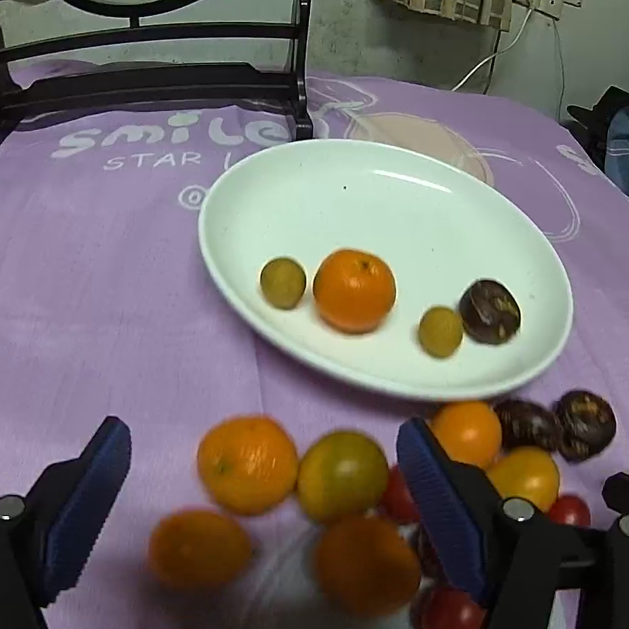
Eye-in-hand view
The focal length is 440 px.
Suppose this photo were printed on window glass so it reads correctly from indoors. Seen from indoors, is the round orange tangerine at (x=355, y=289) to the right or left of the dark brown wrinkled passion fruit at (x=489, y=310)?
=> left
Would a robot that believes the dark brown wrinkled passion fruit at (x=489, y=310) is further left than the round orange tangerine at (x=355, y=289) in this view be mistaken?
=> yes
Mirror this picture across its horizontal midline: is the round white ceramic plate at (x=531, y=253) now left or right of centre?
=> right
If you had to point to where the round white ceramic plate at (x=531, y=253) is, would you point right or left of centre?
=> right
